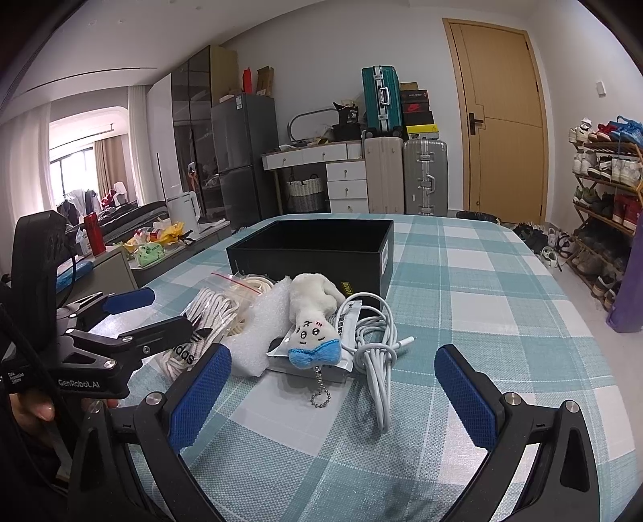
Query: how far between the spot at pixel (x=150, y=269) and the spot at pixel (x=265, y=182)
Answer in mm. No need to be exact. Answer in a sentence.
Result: That's roughly 1731 mm.
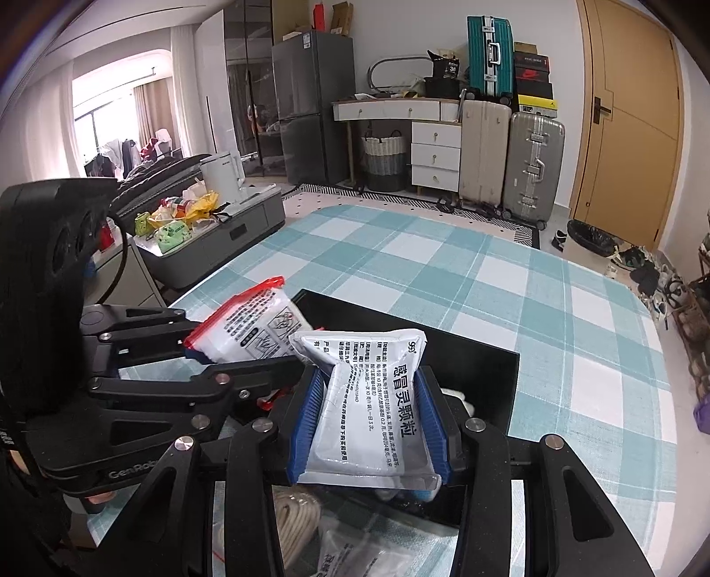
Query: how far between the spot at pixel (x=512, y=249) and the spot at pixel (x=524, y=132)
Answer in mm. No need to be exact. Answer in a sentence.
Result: That's roughly 1354 mm.
